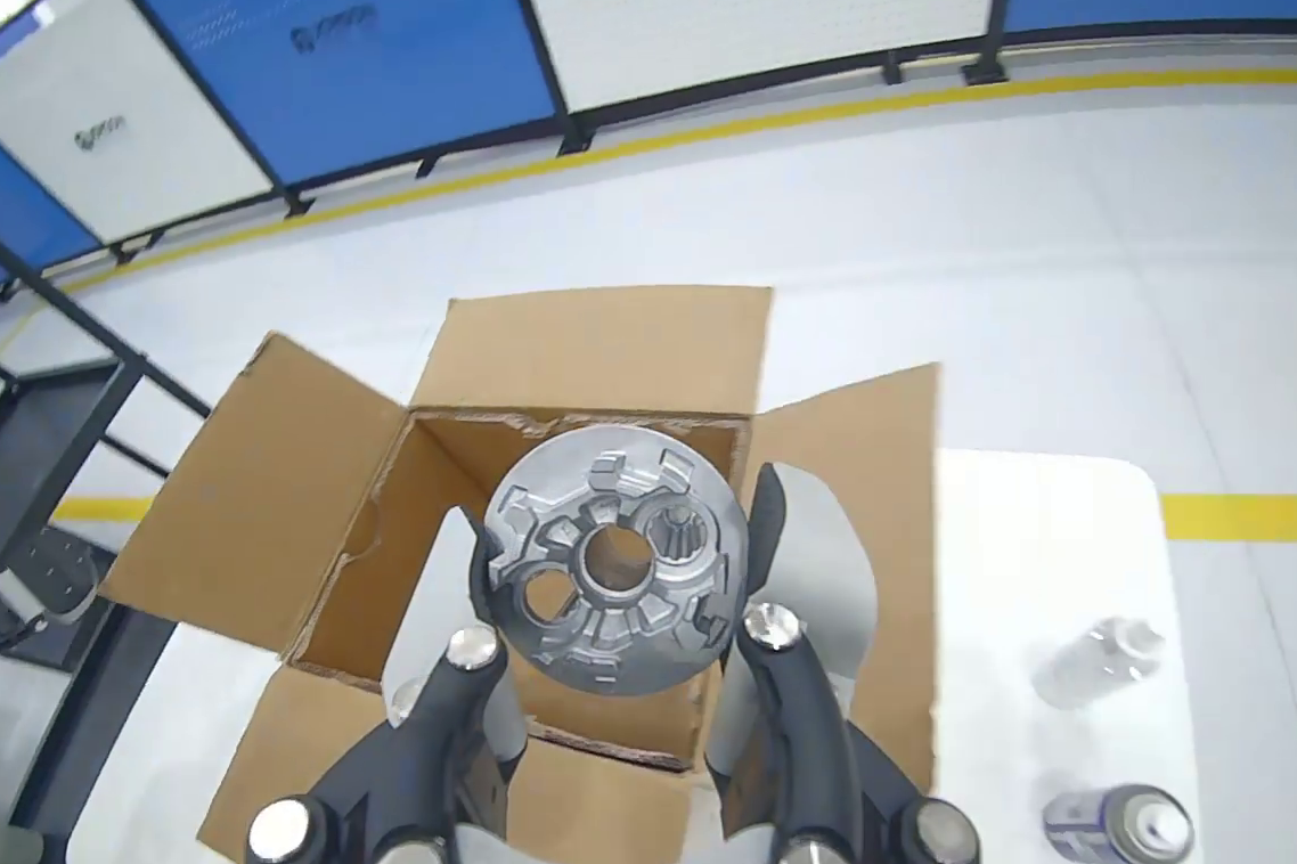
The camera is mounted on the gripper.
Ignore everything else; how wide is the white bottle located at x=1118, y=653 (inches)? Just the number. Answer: 1.5
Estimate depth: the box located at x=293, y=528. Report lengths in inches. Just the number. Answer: 16.2
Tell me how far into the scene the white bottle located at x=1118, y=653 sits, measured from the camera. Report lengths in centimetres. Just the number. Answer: 30.3
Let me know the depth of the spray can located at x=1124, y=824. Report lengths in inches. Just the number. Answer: 10.8
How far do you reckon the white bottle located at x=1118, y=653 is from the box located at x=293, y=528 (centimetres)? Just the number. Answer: 54.7
